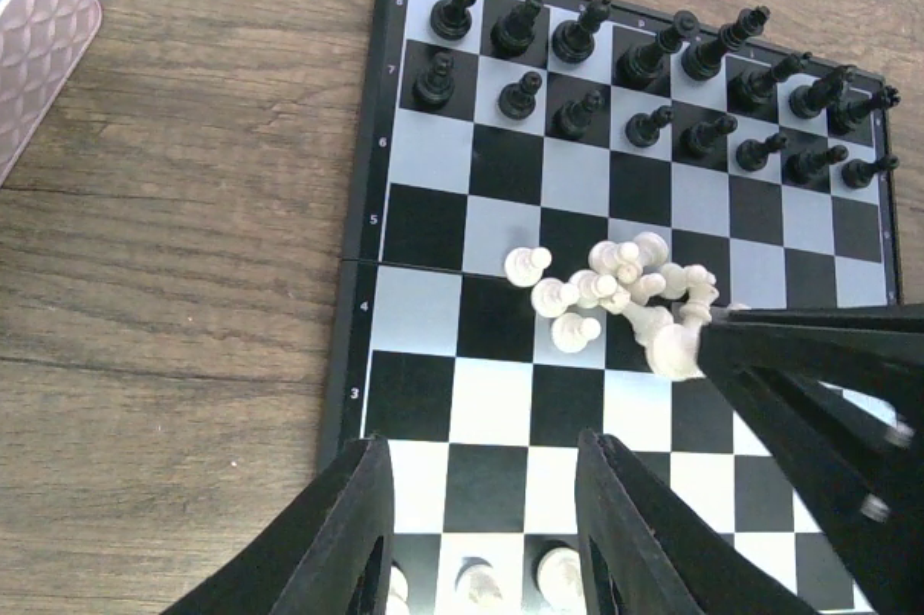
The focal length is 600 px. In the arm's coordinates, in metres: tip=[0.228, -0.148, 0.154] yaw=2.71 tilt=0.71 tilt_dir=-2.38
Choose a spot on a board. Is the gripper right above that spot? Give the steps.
Board: at (448, 367)
Going straight down, the gripper lands at: (378, 426)
Offset right in the picture ≈ 0.026 m
Offset up in the picture ≈ 0.021 m
Picture right, in the arm's axes = (cos(yaw), sin(yaw)) = (cos(2.71), sin(2.71)) = (-0.908, 0.418)
Picture up, in the arm's axes = (-sin(yaw), cos(yaw)) = (-0.418, -0.908)
Move = offset right × picture right + offset up × picture up = 0.026 × (-0.908, 0.418) + 0.021 × (-0.418, -0.908) = (-0.032, -0.008) m
Goal = tip + move = (0.228, -0.148) + (-0.032, -0.008) = (0.196, -0.156) m
Length of the move = √((-0.032)² + (-0.008)²) = 0.033 m
Lined up (within 0.02 m)? 0.033 ≥ 0.02, so no
